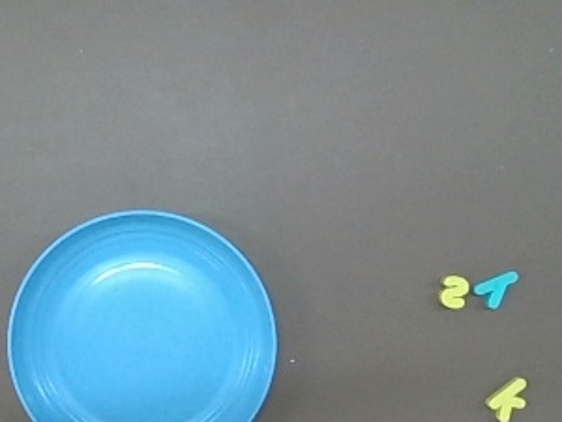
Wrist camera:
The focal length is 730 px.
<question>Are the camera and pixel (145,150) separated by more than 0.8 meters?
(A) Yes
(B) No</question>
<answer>(B)</answer>
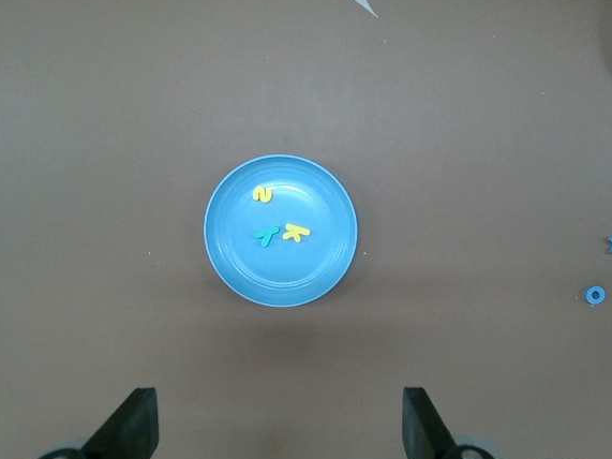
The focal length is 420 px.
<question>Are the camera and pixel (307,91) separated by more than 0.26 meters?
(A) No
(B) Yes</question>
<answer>(B)</answer>
